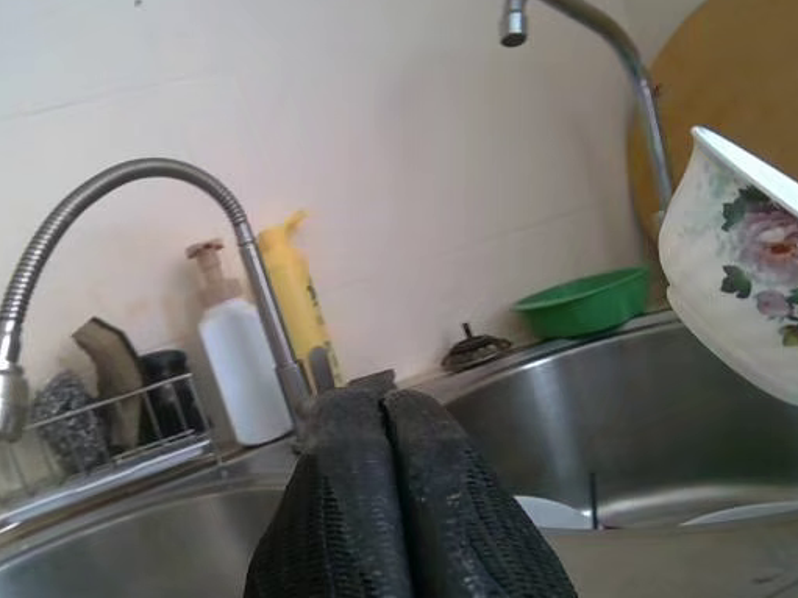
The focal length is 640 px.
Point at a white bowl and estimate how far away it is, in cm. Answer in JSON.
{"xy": [745, 231], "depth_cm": 19.4}
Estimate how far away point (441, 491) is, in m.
0.066
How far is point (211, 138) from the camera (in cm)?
60.6
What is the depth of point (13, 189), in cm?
55.6
